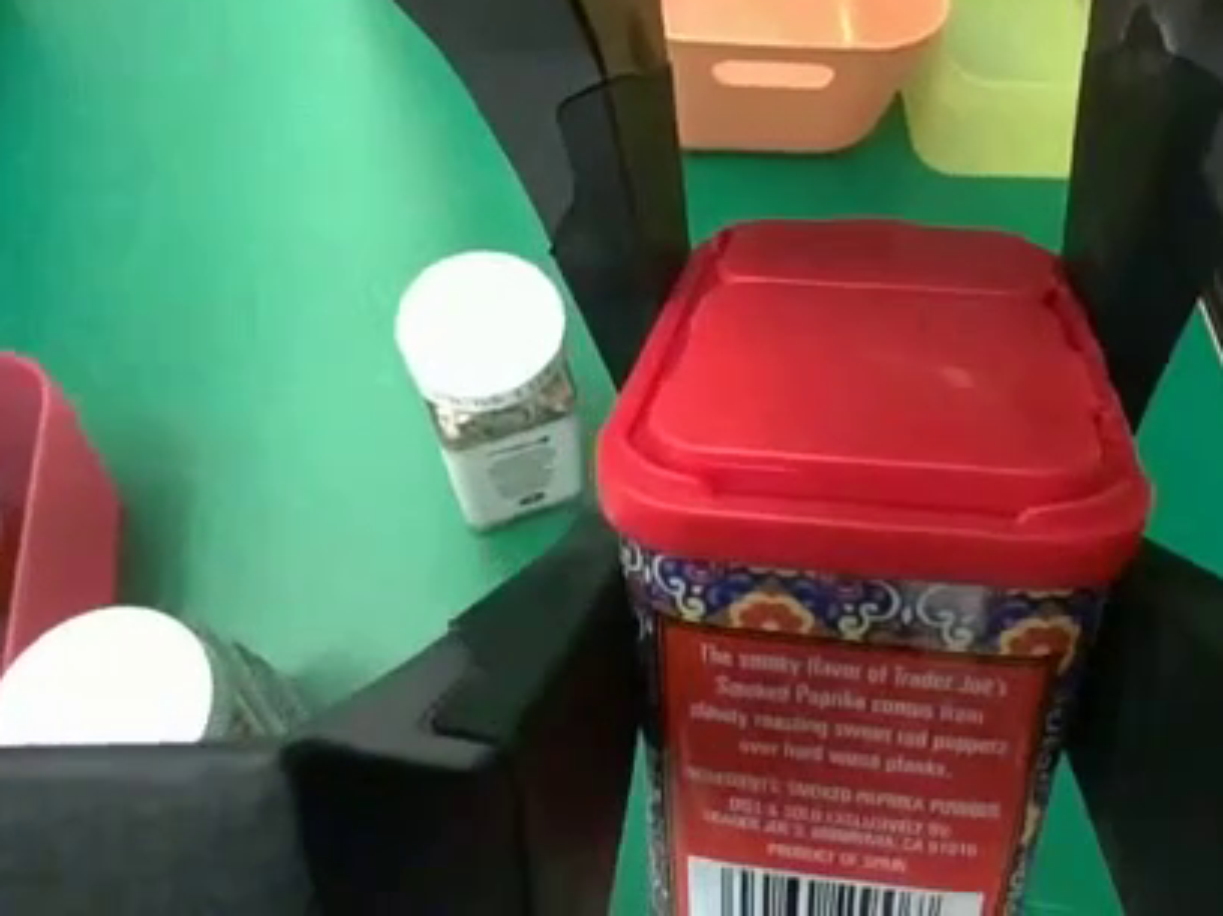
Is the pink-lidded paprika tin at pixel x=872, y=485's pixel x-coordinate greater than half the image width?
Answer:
yes
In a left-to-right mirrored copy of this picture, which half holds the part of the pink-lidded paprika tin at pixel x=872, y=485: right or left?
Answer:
left
